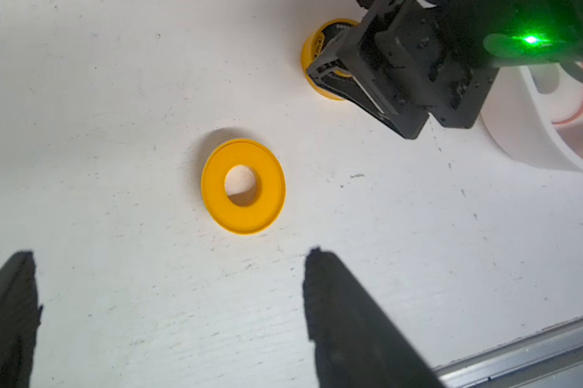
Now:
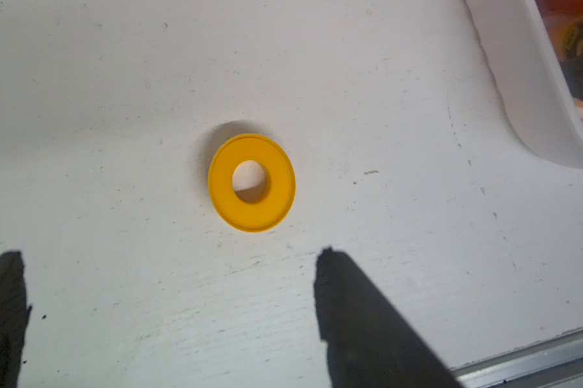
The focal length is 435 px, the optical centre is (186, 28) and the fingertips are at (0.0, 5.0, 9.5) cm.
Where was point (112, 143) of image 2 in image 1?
[107, 150]
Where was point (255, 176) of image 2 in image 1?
[247, 181]
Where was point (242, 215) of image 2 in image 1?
[235, 218]
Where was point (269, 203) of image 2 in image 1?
[261, 206]
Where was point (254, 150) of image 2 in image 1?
[245, 154]
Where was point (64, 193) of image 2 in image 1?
[60, 199]
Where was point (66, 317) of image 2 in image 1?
[62, 323]
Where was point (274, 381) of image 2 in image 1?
[267, 384]
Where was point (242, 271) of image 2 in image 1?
[234, 274]
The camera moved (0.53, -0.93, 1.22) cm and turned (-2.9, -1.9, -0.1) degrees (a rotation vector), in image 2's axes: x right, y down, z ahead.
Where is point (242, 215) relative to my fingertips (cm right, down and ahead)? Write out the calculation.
Same point in image 1: (235, 218)
Lens distortion: small
With the camera's turn undone = (235, 218) rotated by (2.9, 1.9, 0.1) degrees = (248, 193)
Disparity in y = 193 - 215 = -22 px
Pixels from centre = 193 - 28 = 165 px
Depth = (focal length × move down - pixels from centre × move ahead) / disparity = (435 × (-0.93) - 165 × 1.22) / (-22) = (-404.55 - 201.3) / (-22) = -605.85 / (-22) = 27.5 cm
Right of the camera ≈ 3.6 cm
Down from the camera ≈ 11.1 cm
From the fingertips = (right, down, depth) - fingertips = (3.6, 11.1, 27.5) - (0.0, 5.0, 9.5) = (3.6, 6.1, 18.0) cm
Between the fingers? no
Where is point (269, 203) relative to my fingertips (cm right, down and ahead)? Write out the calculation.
Same point in image 1: (261, 206)
Lens distortion: small
With the camera's turn undone = (261, 206) rotated by (2.9, 1.9, 0.1) degrees = (274, 182)
Disparity in y = 182 - 203 = -21 px
Pixels from centre = 182 - 28 = 154 px
Depth = (focal length × move down - pixels from centre × move ahead) / disparity = (435 × (-0.93) - 154 × 1.22) / (-21) = (-404.55 - 187.88) / (-21) = -592.43 / (-21) = 28.2 cm
Right of the camera ≈ 5.4 cm
Down from the camera ≈ 10.6 cm
From the fingertips = (right, down, depth) - fingertips = (5.4, 10.6, 28.2) - (0.0, 5.0, 9.5) = (5.4, 5.6, 18.7) cm
Between the fingers? no
